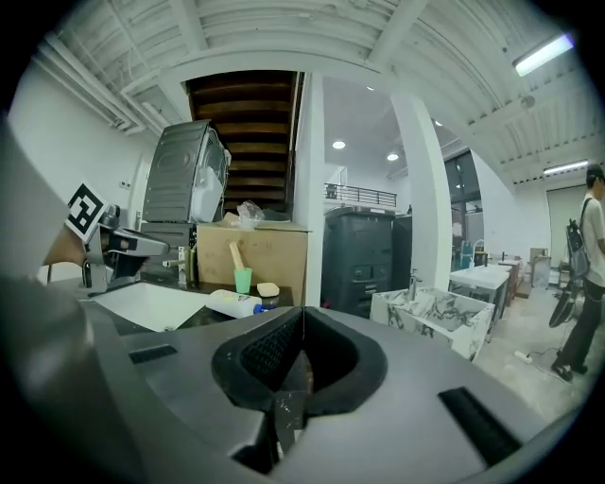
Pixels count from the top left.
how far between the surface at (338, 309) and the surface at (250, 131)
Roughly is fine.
About 219 cm.
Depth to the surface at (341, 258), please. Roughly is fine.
About 102 cm.
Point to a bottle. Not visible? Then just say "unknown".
(234, 302)
